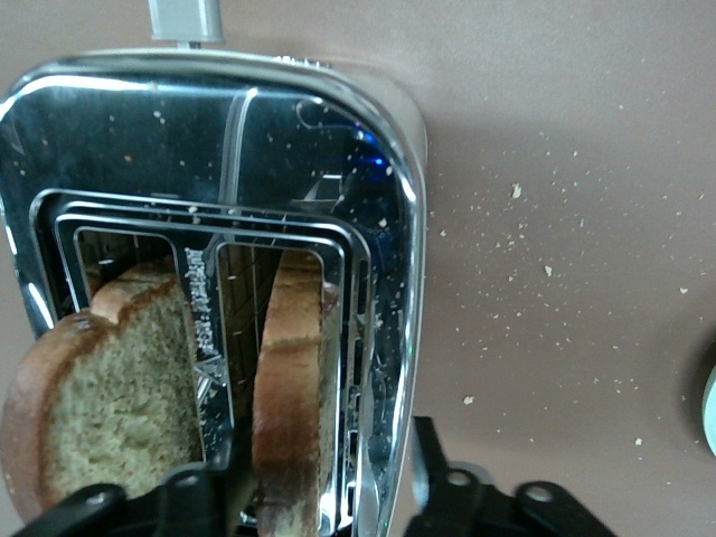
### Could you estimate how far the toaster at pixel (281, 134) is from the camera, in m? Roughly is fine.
Around 0.12 metres.

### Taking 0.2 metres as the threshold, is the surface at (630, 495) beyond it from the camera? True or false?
True.

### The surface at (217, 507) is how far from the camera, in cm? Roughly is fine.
11 centimetres.

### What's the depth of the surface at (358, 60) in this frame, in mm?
The depth is 280 millimetres.

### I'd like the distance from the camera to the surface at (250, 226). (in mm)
Looks like 140 millimetres.

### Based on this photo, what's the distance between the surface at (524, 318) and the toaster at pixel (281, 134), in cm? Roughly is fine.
I'd say 27 centimetres.

